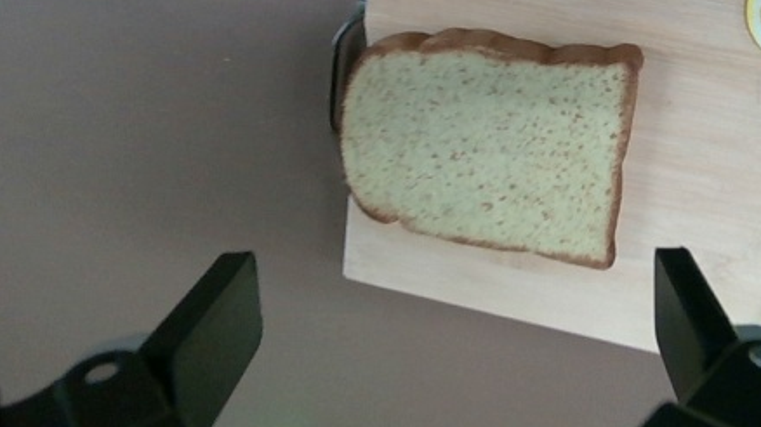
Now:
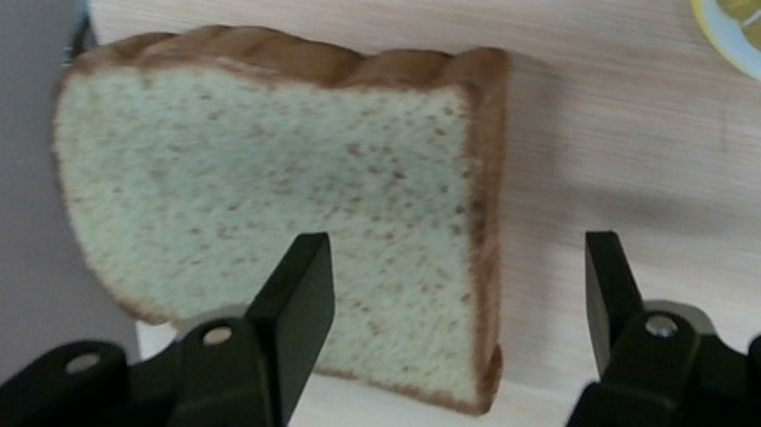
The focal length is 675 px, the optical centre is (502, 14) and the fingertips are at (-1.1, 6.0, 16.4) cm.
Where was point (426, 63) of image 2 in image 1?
[596, 51]
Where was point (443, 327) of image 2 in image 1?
[591, 211]
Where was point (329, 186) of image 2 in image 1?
[533, 124]
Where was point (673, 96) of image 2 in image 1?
[732, 72]
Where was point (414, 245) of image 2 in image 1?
[581, 159]
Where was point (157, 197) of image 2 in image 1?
[412, 134]
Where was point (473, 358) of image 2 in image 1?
[607, 230]
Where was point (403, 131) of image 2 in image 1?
[586, 89]
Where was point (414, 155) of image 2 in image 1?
[590, 103]
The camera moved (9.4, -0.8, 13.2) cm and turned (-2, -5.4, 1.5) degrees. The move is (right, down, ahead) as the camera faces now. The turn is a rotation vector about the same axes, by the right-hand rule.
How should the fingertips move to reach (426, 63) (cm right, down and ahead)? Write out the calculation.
Match in image 1: (596, 51)
Lens distortion: small
With the camera's turn undone = (596, 51) rotated by (2, 5.4, -1.5) degrees = (662, 24)
Shift in x = 662 - 426 = 236 px
Pixels from centre = 662 - 502 = 160 px
Depth = (focal length * move right - pixels from centre * move ahead) / shift = (675 * 9.4 - 160 * 13.2) / 236 = (6345 - 2112) / 236 = 4233 / 236 = 17.9 cm
Right of the camera = (x - centre x) * depth / focal length = (426 - 502) * 17.9 / 675 = -2.0 cm
Down from the camera = (y - centre y) * depth / focal length = (63 - 14) * 17.9 / 675 = 1.3 cm
Offset = (right, down, depth) - fingertips = (-2.0, 1.3, 17.9) - (-1.1, 6.0, 16.4) = (-0.9, -4.7, 1.5) cm
Is that point where the fingertips would close? no
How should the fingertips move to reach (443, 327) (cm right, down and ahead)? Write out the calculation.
Match in image 1: (591, 211)
Lens distortion: small
With the camera's turn undone = (591, 211) rotated by (2, 5.4, -1.5) degrees = (660, 186)
Shift in x = 660 - 443 = 217 px
Pixels from centre = 660 - 502 = 158 px
Depth = (focal length * move right - pixels from centre * move ahead) / shift = (675 * 9.4 - 158 * 13.2) / 217 = (6345 - 2085.6) / 217 = 4259.4 / 217 = 19.6 cm
Right of the camera = (x - centre x) * depth / focal length = (443 - 502) * 19.6 / 675 = -1.7 cm
Down from the camera = (y - centre y) * depth / focal length = (327 - 14) * 19.6 / 675 = 9.1 cm
Offset = (right, down, depth) - fingertips = (-1.7, 9.1, 19.6) - (-1.1, 6.0, 16.4) = (-0.6, 3.1, 3.2) cm
Is that point where the fingertips would close? no
